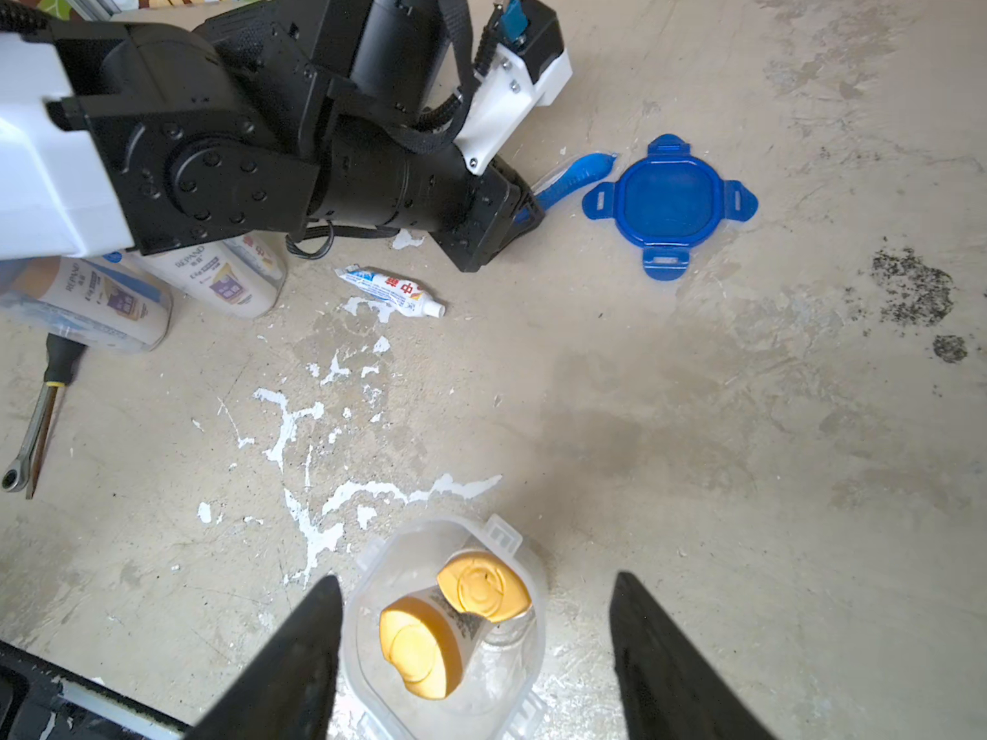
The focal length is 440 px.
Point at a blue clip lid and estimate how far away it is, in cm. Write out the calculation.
Location: (666, 202)
Opposite edges: (635, 163), (700, 242)
Size in the image = sqrt((700 - 635)^2 + (242 - 163)^2) = 102 px
Physical size ≈ 8.5 cm
Depth = focal length * physical size / size in the image = 440 * 8.5 / 102 = 36.7 cm
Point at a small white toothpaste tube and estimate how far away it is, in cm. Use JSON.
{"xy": [399, 291], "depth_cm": 37.3}
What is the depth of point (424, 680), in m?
0.182
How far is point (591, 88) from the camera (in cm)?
41.7
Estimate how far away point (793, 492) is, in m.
0.279
